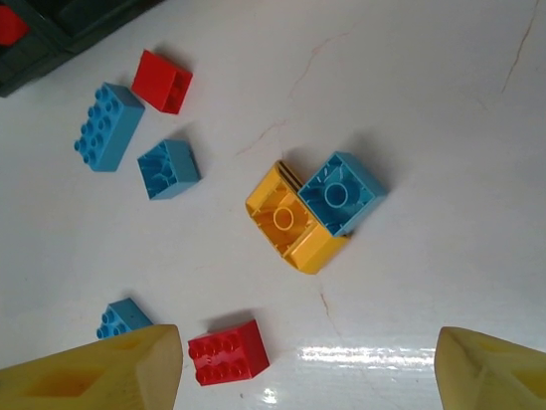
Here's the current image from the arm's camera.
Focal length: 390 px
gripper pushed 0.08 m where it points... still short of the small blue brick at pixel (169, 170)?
Yes.
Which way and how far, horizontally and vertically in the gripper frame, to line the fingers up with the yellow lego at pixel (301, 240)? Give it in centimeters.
To center the yellow lego at pixel (301, 240) on the tool axis, the gripper moves 0.3 cm left and 3.9 cm down.
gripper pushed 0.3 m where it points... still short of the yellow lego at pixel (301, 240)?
No.
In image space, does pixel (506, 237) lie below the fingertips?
No.
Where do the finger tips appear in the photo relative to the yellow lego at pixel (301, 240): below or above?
In the photo, the finger tips are below the yellow lego at pixel (301, 240).
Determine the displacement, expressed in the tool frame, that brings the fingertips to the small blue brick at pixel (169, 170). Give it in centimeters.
Move 9.7 cm left, 3.0 cm down and 18.6 cm forward.
